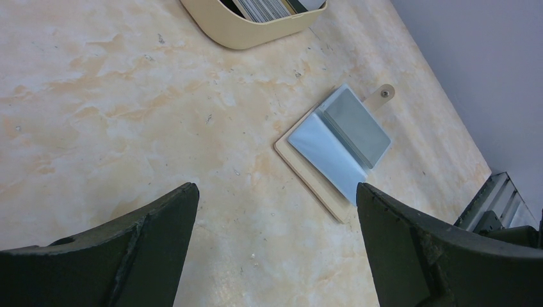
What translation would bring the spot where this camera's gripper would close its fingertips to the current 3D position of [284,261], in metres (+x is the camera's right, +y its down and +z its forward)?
(0.007, 0.068, 0.074)

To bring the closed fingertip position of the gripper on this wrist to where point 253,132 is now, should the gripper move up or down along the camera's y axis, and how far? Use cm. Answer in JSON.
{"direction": "up", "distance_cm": 3.9}

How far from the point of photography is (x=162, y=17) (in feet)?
0.819

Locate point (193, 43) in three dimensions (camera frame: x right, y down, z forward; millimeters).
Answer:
(-78, -103, 258)

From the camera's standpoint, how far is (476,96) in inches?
24.99

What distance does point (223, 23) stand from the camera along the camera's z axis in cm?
24.7

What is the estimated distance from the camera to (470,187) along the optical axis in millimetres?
491

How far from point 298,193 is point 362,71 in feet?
0.857

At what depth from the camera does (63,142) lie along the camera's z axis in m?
0.169

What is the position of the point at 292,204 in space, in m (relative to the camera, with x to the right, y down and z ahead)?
(0.015, 0.047, 0.251)

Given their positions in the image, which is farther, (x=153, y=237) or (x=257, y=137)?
(x=257, y=137)

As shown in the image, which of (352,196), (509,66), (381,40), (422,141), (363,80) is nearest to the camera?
(352,196)

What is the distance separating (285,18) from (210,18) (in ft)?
0.265

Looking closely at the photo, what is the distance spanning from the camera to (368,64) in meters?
0.450

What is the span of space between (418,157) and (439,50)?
0.390m

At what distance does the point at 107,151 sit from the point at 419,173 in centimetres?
39.6

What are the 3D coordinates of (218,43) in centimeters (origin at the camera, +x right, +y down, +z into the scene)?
(-5.8, -11.0, 27.6)

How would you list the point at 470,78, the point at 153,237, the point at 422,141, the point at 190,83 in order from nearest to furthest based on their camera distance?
the point at 153,237 → the point at 190,83 → the point at 422,141 → the point at 470,78

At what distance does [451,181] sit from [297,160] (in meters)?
0.330

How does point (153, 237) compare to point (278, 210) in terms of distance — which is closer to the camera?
point (153, 237)

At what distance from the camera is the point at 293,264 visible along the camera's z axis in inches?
8.94

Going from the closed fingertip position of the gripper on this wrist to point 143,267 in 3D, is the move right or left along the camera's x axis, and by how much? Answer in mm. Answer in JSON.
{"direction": "left", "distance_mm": 43}

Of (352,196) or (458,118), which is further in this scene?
(458,118)

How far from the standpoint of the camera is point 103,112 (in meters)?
0.189

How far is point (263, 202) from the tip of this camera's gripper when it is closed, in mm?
89

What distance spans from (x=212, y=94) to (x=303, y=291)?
0.184 metres

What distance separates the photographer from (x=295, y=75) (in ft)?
1.074
